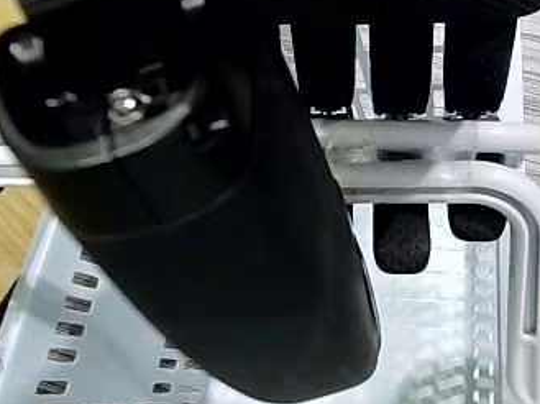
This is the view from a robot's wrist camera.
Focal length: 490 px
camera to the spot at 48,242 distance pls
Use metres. Roughly 0.272 m from the viewpoint.
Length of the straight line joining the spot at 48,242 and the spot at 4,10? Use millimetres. 340 mm or so.
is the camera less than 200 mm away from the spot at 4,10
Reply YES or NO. NO
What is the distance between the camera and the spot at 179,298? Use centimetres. I'd estimate 7.4 cm.
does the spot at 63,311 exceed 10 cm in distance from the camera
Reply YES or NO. YES
